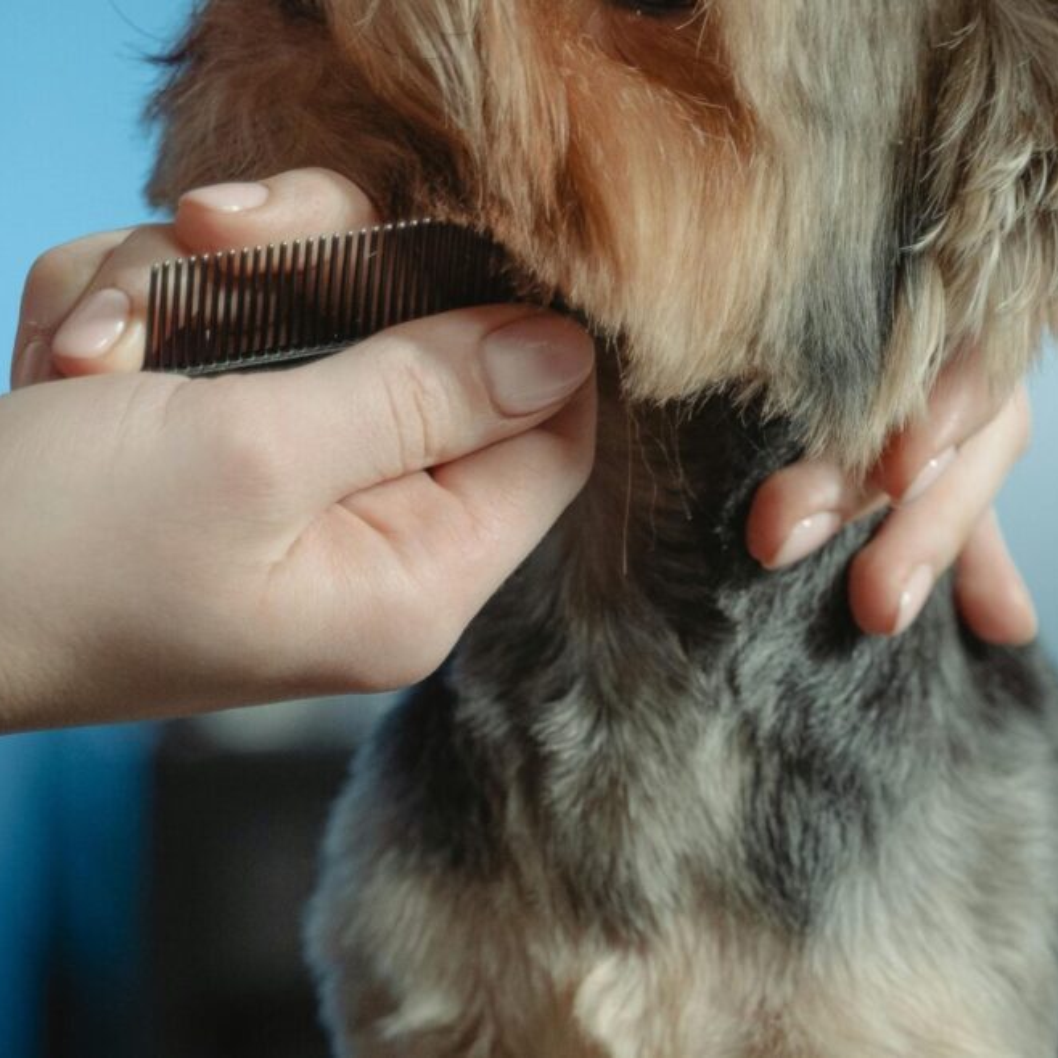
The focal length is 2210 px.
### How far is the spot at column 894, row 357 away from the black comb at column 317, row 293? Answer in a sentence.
They're about 120 mm apart.

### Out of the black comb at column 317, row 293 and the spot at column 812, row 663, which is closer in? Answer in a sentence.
The closer one is the black comb at column 317, row 293.

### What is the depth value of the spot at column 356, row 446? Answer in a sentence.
The spot at column 356, row 446 sits about 376 mm away.

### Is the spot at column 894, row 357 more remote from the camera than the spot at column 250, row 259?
Yes

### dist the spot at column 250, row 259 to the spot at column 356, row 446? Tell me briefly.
Straight line: 36 mm.

